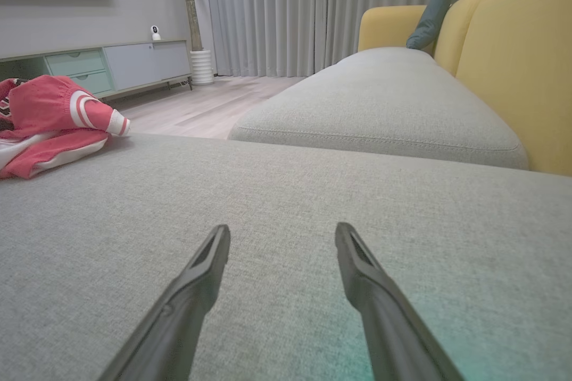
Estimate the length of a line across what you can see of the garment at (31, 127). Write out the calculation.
Physical span ≈ 9.8 cm
Edge pixels: (26, 81), (36, 174)
Apparent span = √((36 - 26)² + (174 - 81)²) = 94 px
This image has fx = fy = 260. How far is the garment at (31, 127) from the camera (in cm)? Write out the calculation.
Depth = focal length · physical span / apparent span = 260 · 9.8 / 94 = 27.1 cm
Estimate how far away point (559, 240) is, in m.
0.142
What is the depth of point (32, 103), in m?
0.263
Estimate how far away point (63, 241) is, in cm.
16.5
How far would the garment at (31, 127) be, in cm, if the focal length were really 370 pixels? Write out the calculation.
Depth = focal length · physical span / apparent span = 370 · 9.8 / 94 = 38.6 cm
